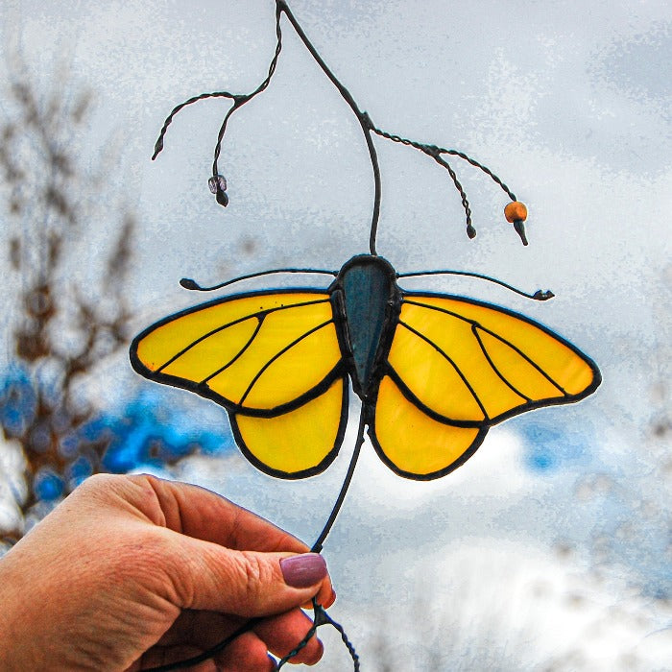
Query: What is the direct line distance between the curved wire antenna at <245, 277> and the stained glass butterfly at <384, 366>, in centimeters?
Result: 6cm
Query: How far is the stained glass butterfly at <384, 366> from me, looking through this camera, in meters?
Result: 0.36m
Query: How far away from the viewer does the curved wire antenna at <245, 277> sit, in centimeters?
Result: 37cm
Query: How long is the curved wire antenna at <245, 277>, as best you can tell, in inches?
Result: 2in
